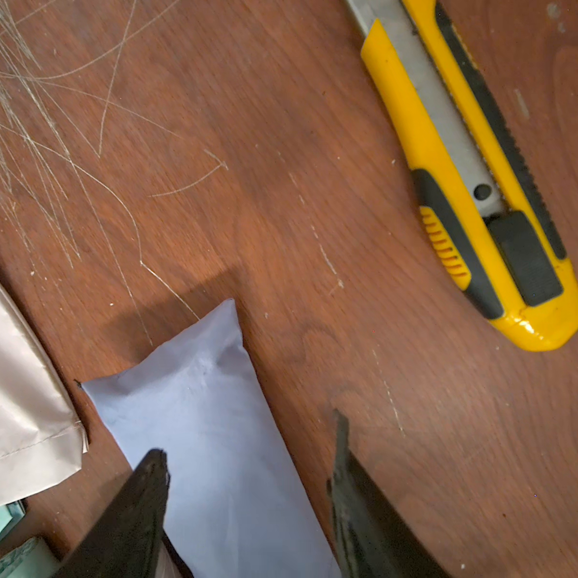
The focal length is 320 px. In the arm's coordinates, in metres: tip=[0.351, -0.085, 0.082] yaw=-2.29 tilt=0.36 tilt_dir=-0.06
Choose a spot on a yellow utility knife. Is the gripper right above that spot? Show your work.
Yellow utility knife: at (493, 233)
Where the gripper would land: (290, 362)
Gap right in the image ≈ 0.075 m
Gap up in the image ≈ 0.063 m
Image right, in the arm's axes = (cos(yaw), sin(yaw)) = (cos(-2.29), sin(-2.29)) = (-0.659, -0.752)
Image up, in the arm's axes = (-sin(yaw), cos(yaw)) = (0.752, -0.659)
Move = gap right × image right + gap up × image up = 0.075 × (-0.659, -0.752) + 0.063 × (0.752, -0.659) = (-0.002, -0.098) m
New position = tip + move = (0.351, -0.085) + (-0.002, -0.098) = (0.349, -0.183) m
Distance to move = √((-0.002)² + (-0.098)²) = 0.098 m
Lined up (within 0.02 m)? 0.098 ≥ 0.02, so no
